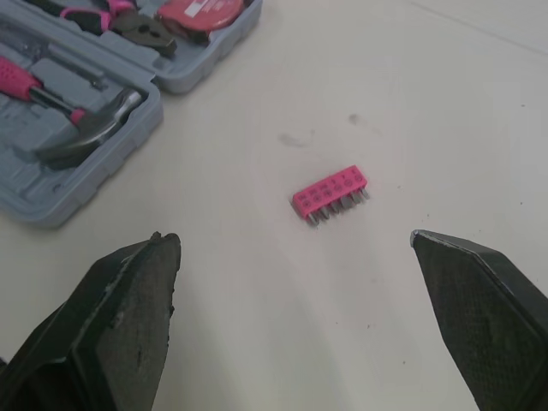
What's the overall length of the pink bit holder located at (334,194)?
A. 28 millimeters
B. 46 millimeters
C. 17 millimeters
B. 46 millimeters
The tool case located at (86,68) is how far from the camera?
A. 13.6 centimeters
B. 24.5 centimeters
B. 24.5 centimeters
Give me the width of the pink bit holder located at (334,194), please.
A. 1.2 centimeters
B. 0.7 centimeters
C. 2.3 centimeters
C. 2.3 centimeters
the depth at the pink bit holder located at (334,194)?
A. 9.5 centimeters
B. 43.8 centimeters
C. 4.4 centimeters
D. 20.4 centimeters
D. 20.4 centimeters
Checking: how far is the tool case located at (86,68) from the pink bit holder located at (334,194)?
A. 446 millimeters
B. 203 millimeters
B. 203 millimeters
